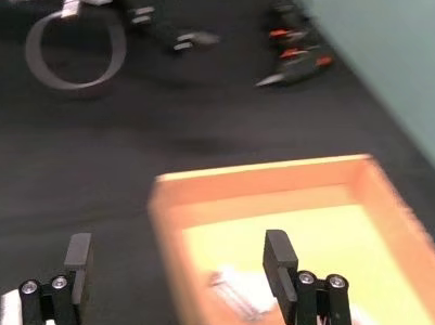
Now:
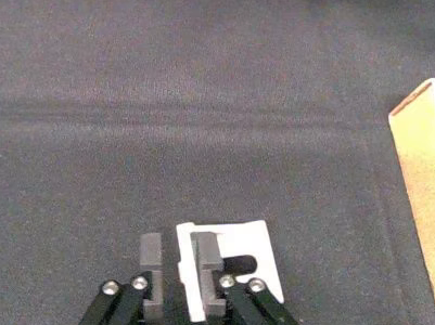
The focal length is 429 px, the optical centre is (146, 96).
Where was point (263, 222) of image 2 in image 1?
hidden
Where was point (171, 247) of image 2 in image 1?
out of view
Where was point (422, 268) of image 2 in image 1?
[176, 304]
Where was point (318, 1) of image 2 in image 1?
[100, 129]
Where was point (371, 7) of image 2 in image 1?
[138, 128]
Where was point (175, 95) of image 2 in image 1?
out of view
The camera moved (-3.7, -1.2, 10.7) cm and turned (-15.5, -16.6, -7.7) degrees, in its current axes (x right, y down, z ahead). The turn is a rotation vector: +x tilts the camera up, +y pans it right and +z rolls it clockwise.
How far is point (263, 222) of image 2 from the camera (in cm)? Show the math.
Match in image 1: hidden, so can't triangulate
Depth by eye: about 20.9 cm
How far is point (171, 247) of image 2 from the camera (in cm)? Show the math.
Match in image 1: out of view, so can't triangulate
Depth by eye: about 20.2 cm
